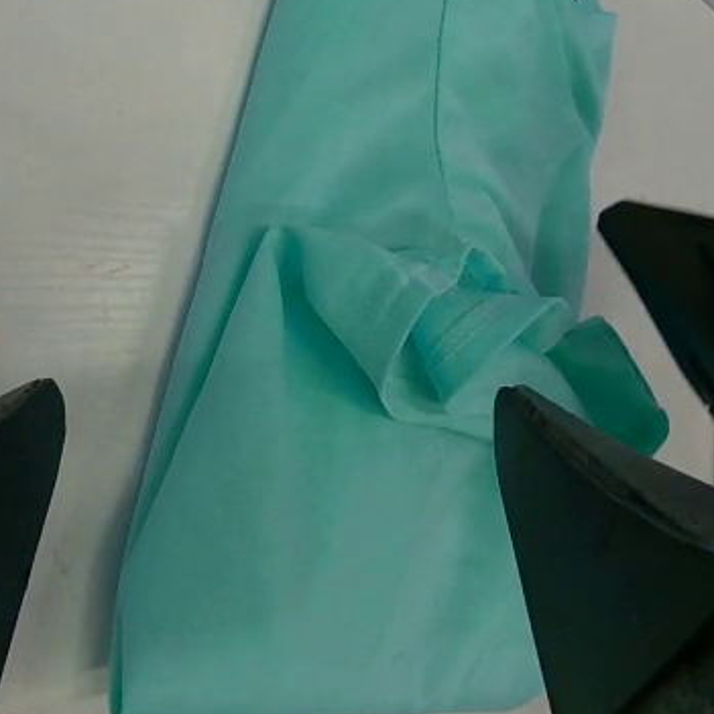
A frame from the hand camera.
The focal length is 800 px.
the mint cloth @ (318,570) sideways correction = 0.8 centimetres right
fingers to the mint cloth @ (318,570) forward along the approach axis = 1.2 centimetres
